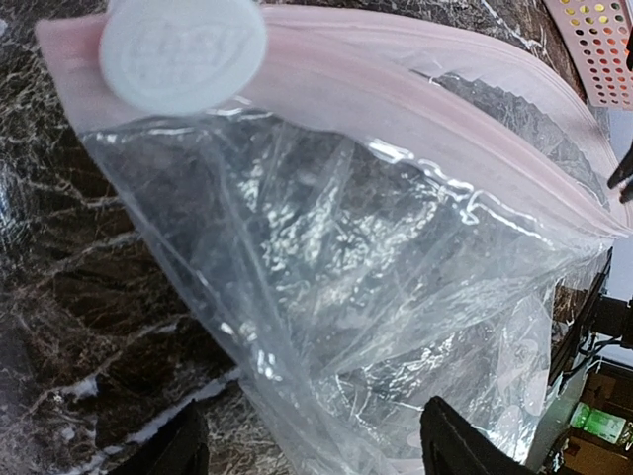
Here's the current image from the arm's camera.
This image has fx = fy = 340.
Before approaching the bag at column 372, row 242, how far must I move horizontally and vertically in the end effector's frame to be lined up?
0.8 inches to the right and 1.4 inches up
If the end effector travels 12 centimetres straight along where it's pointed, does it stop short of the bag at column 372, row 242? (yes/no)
No
